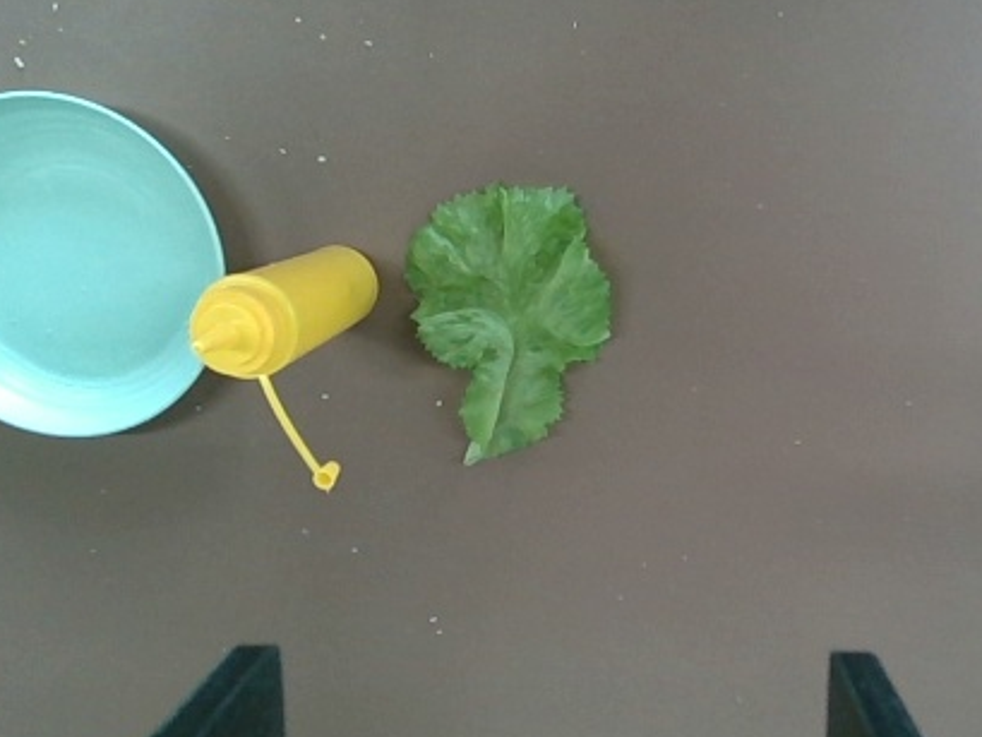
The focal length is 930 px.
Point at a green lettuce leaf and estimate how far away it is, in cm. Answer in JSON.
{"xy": [505, 277], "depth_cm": 53.7}
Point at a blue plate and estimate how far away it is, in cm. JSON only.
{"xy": [51, 253], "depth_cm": 54.4}
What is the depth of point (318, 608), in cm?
59.6
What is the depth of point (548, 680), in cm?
60.4
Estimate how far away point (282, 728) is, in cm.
15.5
